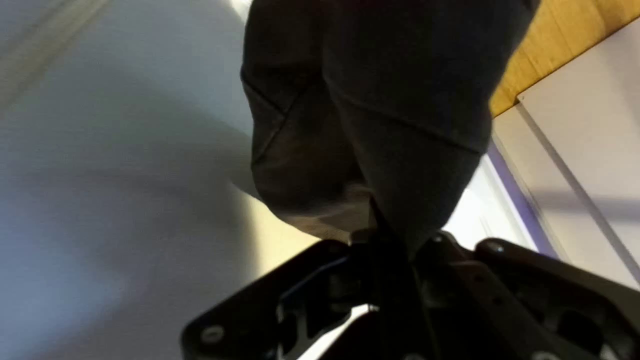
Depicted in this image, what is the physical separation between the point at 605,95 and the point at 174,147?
168.7 cm

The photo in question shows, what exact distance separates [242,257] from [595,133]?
5.137 ft

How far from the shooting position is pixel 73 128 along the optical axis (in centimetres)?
18.5

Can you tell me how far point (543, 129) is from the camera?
148.9 cm

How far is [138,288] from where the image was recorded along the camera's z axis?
167mm

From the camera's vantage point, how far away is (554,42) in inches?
57.80

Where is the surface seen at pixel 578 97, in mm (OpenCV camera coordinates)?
(1015, -335, 1460)

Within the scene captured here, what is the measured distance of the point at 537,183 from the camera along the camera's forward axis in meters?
1.40

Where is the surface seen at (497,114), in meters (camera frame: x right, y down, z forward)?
(0.810, -0.314, 1.702)

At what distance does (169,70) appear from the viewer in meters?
0.26

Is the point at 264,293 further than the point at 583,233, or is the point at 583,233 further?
the point at 583,233

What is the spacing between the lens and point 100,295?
0.15 m

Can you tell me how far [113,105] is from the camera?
8.22 inches

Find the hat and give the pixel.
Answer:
(400, 99)

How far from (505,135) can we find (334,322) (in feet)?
5.61

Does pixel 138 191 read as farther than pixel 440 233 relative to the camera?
Yes

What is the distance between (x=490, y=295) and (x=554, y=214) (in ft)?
4.73

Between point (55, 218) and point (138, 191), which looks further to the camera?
point (138, 191)
